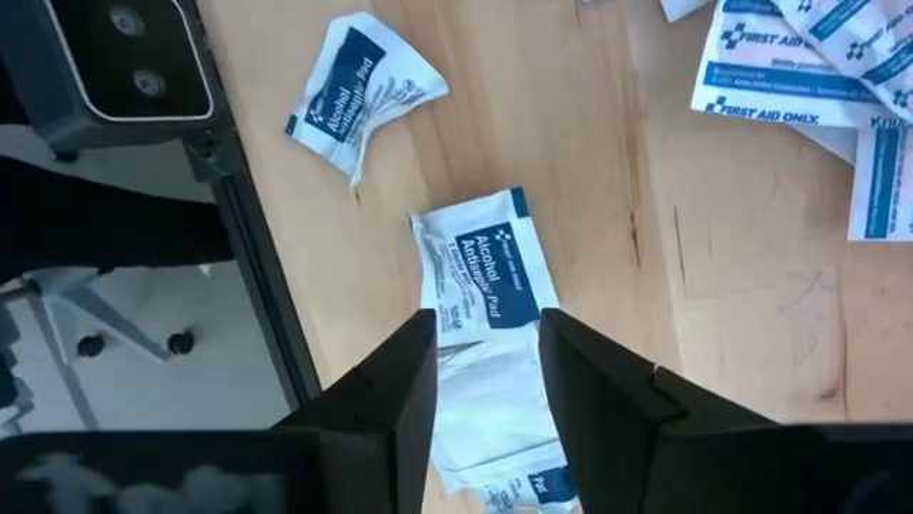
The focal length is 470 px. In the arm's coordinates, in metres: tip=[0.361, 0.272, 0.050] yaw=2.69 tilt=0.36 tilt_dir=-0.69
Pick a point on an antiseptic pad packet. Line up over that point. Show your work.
Antiseptic pad packet: pixel (478, 271)
Where the gripper would land: (536, 275)
Error right in the picture ≈ -0.020 m
Error up in the picture ≈ -0.001 m
Picture right, in the arm's axes = (cos(yaw), sin(yaw)) = (cos(2.69), sin(2.69)) = (-0.900, 0.436)
Picture up, in the arm's axes = (-sin(yaw), cos(yaw)) = (-0.436, -0.900)
Move = error right × picture right + error up × picture up = -0.020 × (-0.900, 0.436) + (-0.001) × (-0.436, -0.900) = (0.018, -0.008) m
Goal = tip + move = (0.361, 0.272) + (0.018, -0.008) = (0.379, 0.264) m
Distance to move = √(0.018² + (-0.008)²) = 0.01970 m
Already lined up (within 0.02 m)? 0.01970 < 0.02, so yes
